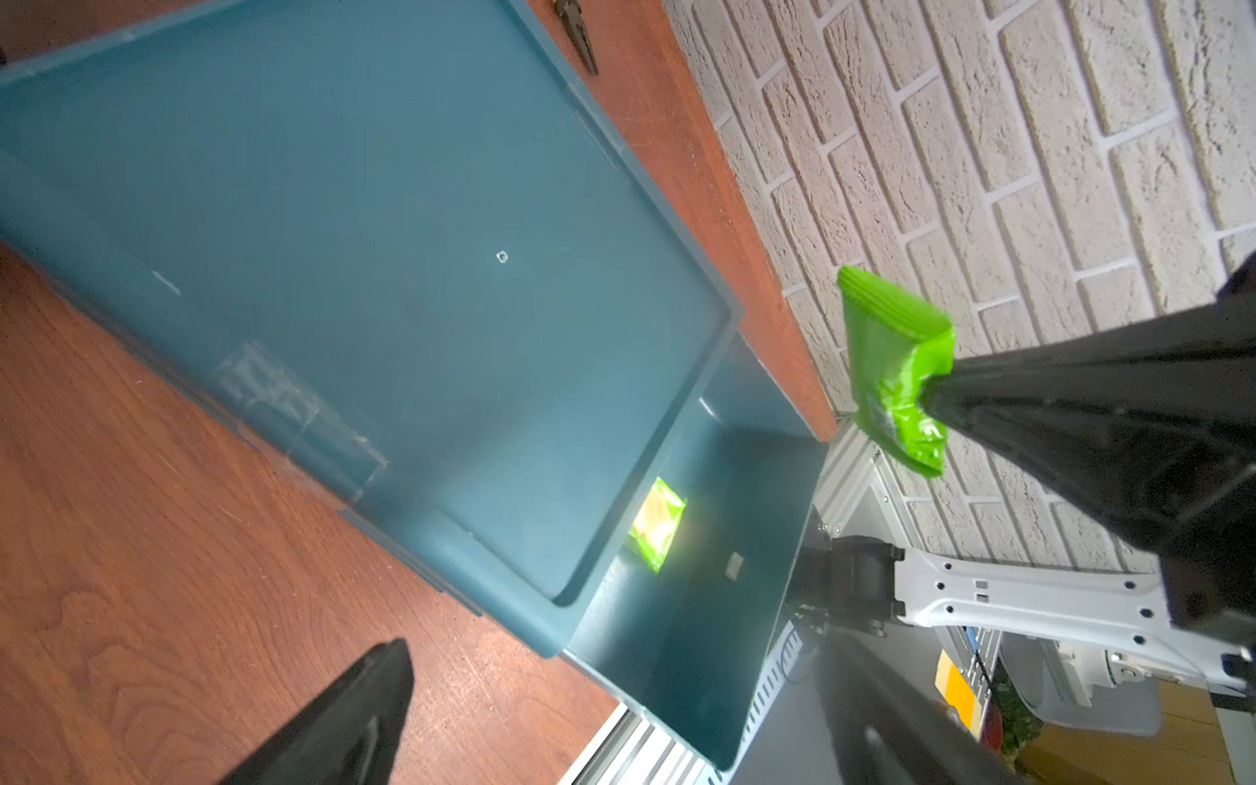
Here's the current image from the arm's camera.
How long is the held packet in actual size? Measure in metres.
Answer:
0.070 m
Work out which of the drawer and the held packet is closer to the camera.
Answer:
the held packet
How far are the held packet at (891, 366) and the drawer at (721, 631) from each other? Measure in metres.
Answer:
0.162 m
